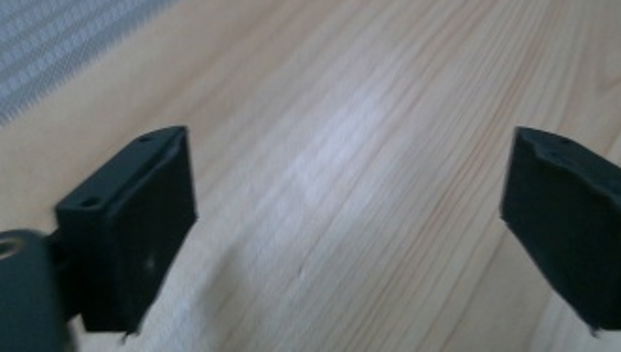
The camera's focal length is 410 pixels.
Depth comparison of point (298, 108) and point (249, 247): the farther is point (298, 108).
Of point (68, 96) and point (493, 251), the more distant from the viewpoint is point (68, 96).
The distance from point (309, 160) to point (493, 251) is 7 centimetres.
As the crow flies, point (68, 96) to point (311, 168) is 9 centimetres.
The scene depth at point (428, 136) is 15 centimetres.
